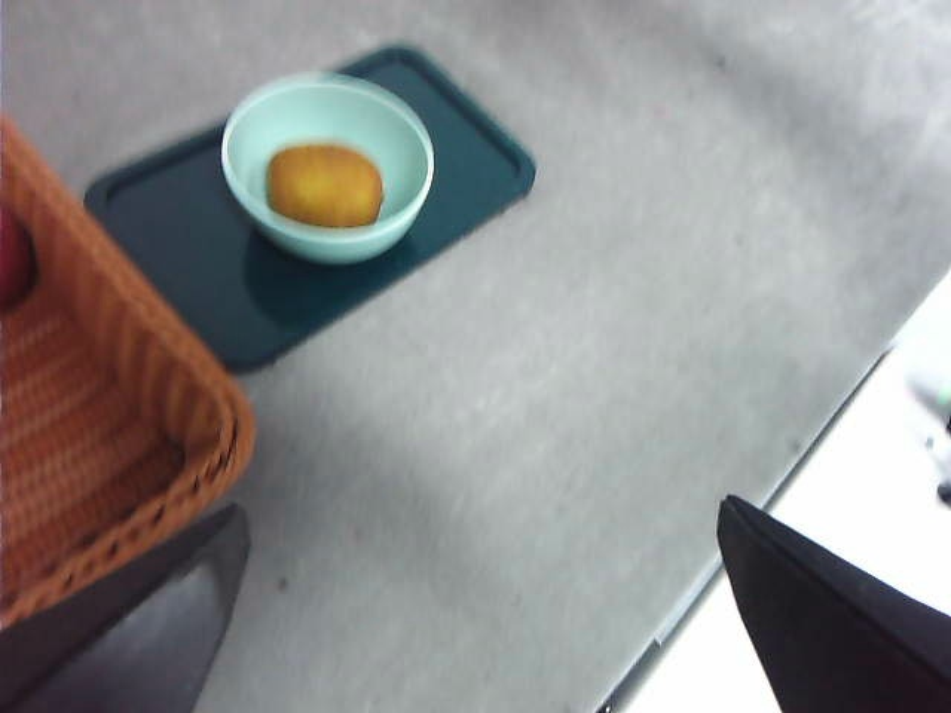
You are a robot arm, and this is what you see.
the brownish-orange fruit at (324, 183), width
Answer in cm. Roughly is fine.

7

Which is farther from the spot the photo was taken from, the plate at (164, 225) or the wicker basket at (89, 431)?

plate

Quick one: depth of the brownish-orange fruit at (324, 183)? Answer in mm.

399

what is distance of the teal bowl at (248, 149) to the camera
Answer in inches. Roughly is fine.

16

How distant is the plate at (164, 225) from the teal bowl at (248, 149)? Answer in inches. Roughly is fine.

3

